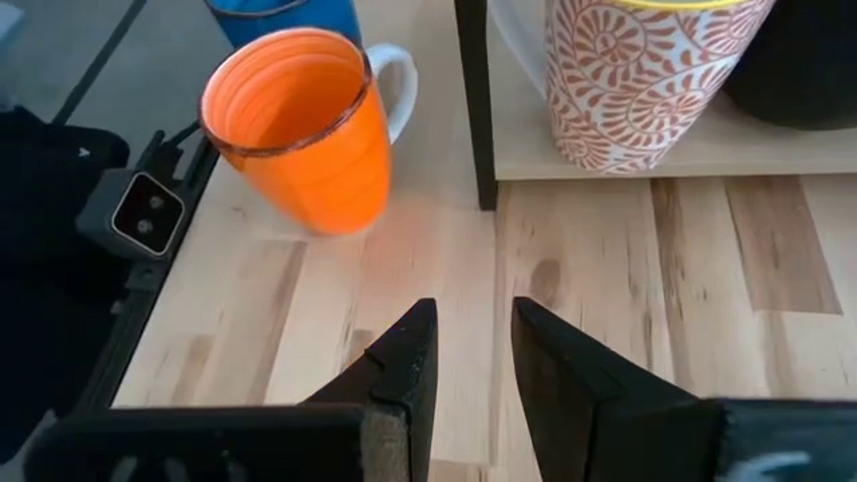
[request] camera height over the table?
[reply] 24.8 cm
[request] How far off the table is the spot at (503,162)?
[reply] 4.6 cm
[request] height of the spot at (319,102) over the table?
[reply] 6.8 cm
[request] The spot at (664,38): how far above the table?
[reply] 13.8 cm
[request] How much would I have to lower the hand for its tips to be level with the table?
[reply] 14.3 cm
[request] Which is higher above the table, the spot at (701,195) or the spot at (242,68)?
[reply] The spot at (242,68)
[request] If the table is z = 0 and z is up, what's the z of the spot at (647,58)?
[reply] 12.9 cm
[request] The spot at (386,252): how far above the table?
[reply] 0.0 cm
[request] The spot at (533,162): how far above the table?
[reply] 4.6 cm
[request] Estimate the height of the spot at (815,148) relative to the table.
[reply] 4.7 cm
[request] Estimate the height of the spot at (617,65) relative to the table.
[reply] 12.4 cm
